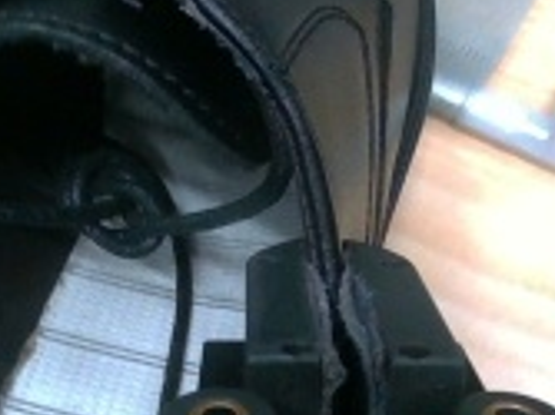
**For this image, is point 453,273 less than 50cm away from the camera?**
Yes

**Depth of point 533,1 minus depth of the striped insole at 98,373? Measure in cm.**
~6.5cm

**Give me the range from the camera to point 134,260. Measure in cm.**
~19.3cm

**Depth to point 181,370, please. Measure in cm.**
~17.9cm

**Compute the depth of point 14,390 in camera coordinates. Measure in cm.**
~17.5cm

